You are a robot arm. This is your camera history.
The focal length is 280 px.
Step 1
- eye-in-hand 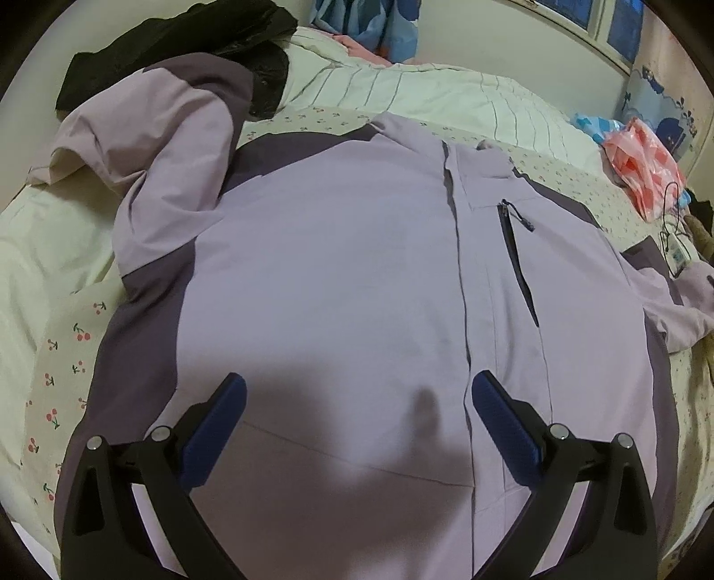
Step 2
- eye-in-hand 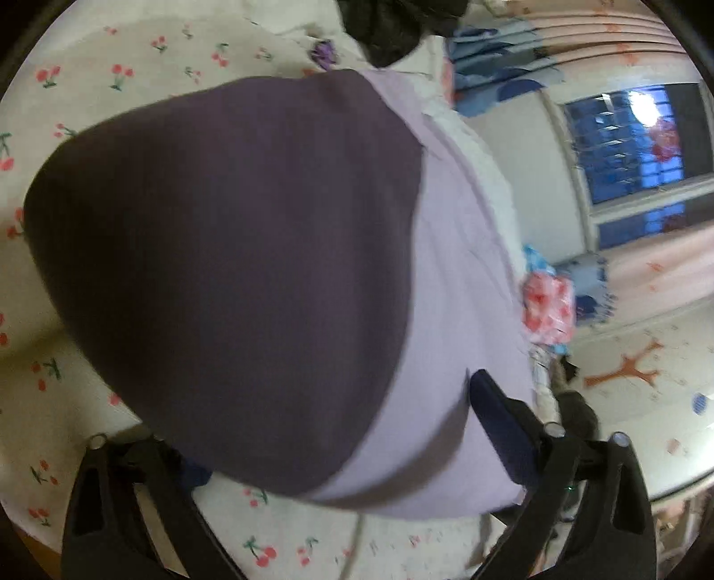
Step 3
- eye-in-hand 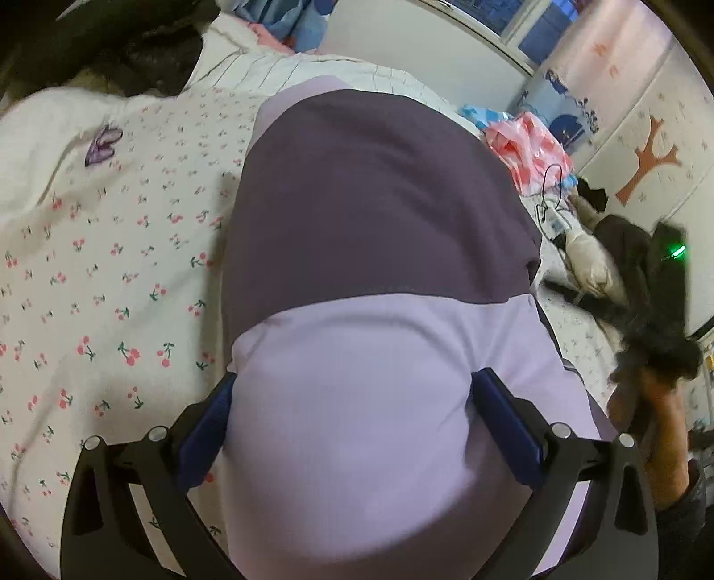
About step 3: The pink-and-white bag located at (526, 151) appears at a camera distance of twenty-four inches.
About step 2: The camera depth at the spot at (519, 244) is thirty-two inches.
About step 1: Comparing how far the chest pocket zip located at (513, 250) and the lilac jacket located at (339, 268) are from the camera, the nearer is the lilac jacket.
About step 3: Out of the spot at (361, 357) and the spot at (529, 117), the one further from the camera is the spot at (529, 117).
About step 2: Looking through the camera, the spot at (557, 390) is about thirty inches away.
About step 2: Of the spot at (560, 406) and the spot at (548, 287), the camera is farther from the spot at (548, 287).
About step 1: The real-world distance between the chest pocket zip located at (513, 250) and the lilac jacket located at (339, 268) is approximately six inches.
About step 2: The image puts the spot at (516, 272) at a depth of thirty inches.
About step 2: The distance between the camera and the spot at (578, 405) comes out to twenty-three inches.
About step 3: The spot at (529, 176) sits twenty-four inches from the camera.
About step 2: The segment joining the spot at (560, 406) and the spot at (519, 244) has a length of twenty-two inches.
